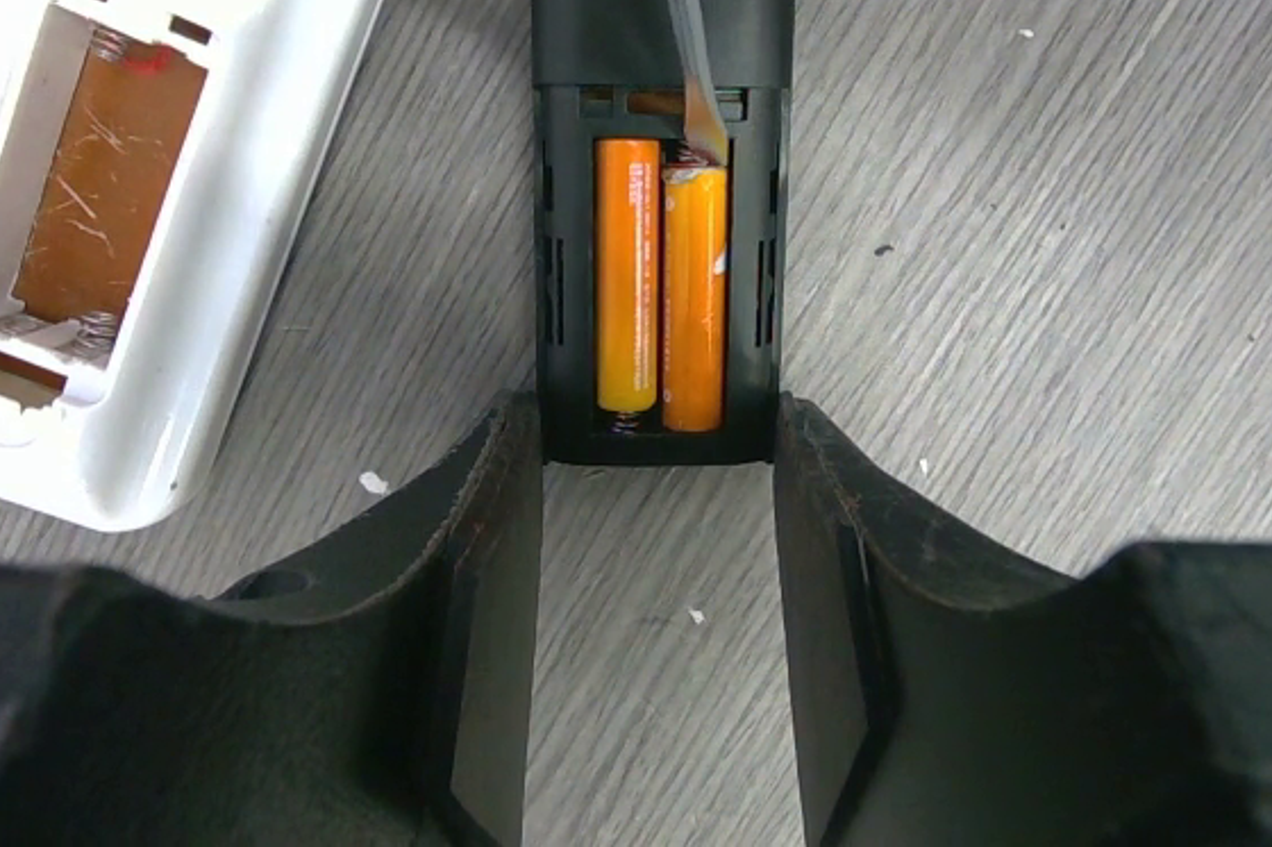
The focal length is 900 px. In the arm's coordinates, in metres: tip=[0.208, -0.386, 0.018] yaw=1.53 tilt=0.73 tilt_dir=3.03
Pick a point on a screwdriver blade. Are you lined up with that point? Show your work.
Screwdriver blade: pixel (689, 66)
Going straight down, the gripper lands at: (661, 416)
Gap right in the picture ≈ 0.004 m
Gap up in the picture ≈ 0.056 m
Picture right, in the arm's axes = (cos(yaw), sin(yaw)) = (cos(1.53), sin(1.53)) = (0.041, 0.999)
Picture up, in the arm's axes = (-sin(yaw), cos(yaw)) = (-0.999, 0.041)
Move = gap right × picture right + gap up × picture up = 0.004 × (0.041, 0.999) + 0.056 × (-0.999, 0.041) = (-0.056, 0.006) m
Target = tip + move = (0.208, -0.386) + (-0.056, 0.006) = (0.152, -0.380) m
Distance to move = √((-0.056)² + 0.006²) = 0.056 m
Lined up (within 0.02 m)? 0.056 ≥ 0.02, so no
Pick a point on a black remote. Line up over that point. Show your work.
Black remote: pixel (659, 101)
Going straight down, the gripper lands at: (661, 416)
Gap right in the picture ≈ 0.000 m
Gap up in the picture ≈ 0.051 m
Picture right, in the arm's axes = (cos(yaw), sin(yaw)) = (cos(1.53), sin(1.53)) = (0.041, 0.999)
Picture up, in the arm's axes = (-sin(yaw), cos(yaw)) = (-0.999, 0.041)
Move = gap right × picture right + gap up × picture up = 0.000 × (0.041, 0.999) + 0.051 × (-0.999, 0.041) = (-0.051, 0.002) m
Target = tip + move = (0.208, -0.386) + (-0.051, 0.002) = (0.157, -0.384) m
Distance to move = √((-0.051)² + 0.002²) = 0.051 m
Already lined up (within 0.02 m)? 0.051 ≥ 0.02, so no
